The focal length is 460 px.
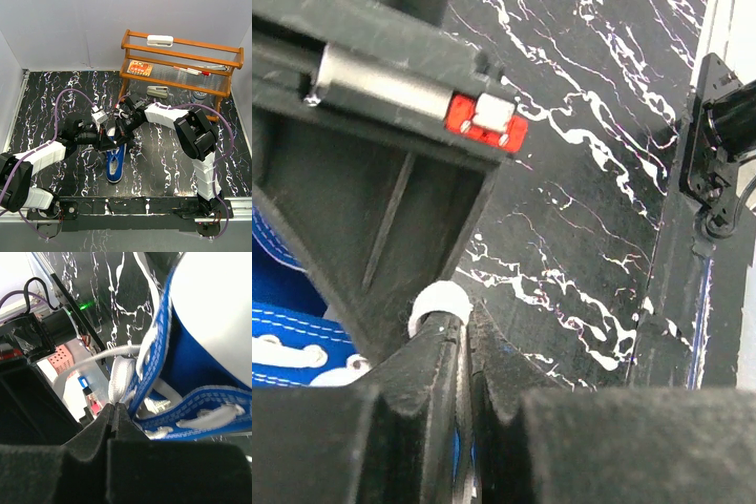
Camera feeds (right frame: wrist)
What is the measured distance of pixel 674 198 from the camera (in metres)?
0.42

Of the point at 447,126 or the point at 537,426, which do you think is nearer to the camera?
the point at 537,426

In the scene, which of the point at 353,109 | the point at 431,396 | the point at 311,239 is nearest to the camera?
the point at 431,396

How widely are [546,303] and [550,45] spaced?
210mm

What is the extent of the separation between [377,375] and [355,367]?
0.08 meters

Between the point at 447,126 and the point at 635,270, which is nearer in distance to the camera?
the point at 447,126

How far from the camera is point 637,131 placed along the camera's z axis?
0.41m

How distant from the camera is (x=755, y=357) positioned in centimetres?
42.4

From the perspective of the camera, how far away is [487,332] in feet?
0.37

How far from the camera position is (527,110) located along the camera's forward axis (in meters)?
0.33

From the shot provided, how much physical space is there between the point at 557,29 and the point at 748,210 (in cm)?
27.1

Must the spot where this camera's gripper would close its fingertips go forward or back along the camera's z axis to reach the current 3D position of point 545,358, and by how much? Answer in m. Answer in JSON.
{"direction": "forward", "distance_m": 0.138}

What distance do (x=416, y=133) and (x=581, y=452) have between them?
8.8 cm

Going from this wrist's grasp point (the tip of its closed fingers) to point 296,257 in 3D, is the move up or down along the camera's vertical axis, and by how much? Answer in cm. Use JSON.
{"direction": "up", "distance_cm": 1.8}

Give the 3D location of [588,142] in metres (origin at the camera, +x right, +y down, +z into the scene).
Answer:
(0.065, -0.085, 0.363)

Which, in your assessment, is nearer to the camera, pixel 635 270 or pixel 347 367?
pixel 347 367

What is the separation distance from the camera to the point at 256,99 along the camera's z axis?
9.5 centimetres

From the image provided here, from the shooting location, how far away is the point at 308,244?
12.1cm

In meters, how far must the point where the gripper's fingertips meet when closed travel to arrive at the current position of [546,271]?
0.16

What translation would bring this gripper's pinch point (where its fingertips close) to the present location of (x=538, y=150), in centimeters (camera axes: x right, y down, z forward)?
(3.8, -9.2, 18.0)

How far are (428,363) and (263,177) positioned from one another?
2.54 inches

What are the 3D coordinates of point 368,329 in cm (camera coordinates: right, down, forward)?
(-4.2, 2.4, 13.8)

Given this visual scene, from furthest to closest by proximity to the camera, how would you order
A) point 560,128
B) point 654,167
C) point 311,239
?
point 654,167
point 560,128
point 311,239

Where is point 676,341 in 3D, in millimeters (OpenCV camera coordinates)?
(135, 70, 365)

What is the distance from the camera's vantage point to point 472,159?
11.7 cm

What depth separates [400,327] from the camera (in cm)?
14.1

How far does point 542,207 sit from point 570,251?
0.04 m
